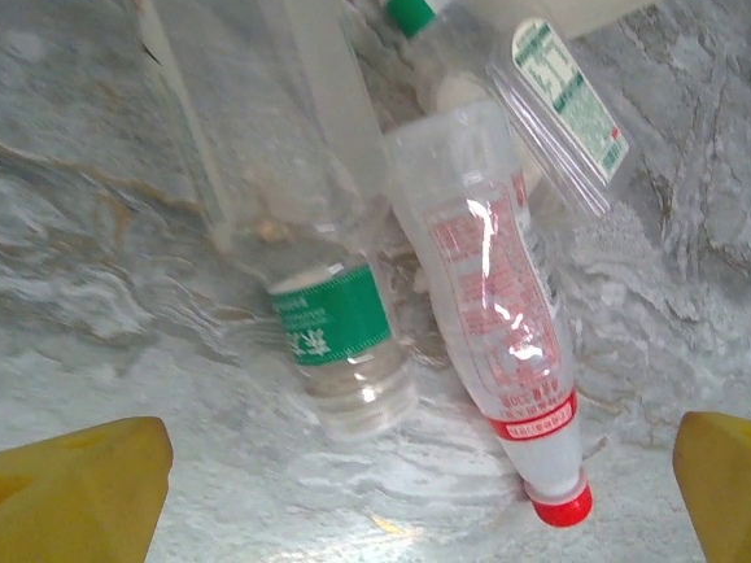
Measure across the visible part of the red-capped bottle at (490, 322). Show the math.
Real size ≈ 5.0 cm
Opposite edges: (444, 336), (560, 303)
Size in pixels = √((560 − 444)² + (336 − 303)²) = 121 px
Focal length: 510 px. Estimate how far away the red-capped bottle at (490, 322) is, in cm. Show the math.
Depth = focal length × real size ÷ size in pixels = 510 × 5.0 ÷ 121 = 21.1 cm
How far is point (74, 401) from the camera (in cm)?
16.9
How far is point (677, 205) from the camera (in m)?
0.356
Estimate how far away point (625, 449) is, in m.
0.308
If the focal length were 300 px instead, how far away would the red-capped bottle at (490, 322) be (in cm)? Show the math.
Depth = focal length × real size ÷ size in pixels = 300 × 5.0 ÷ 121 = 12.4 cm
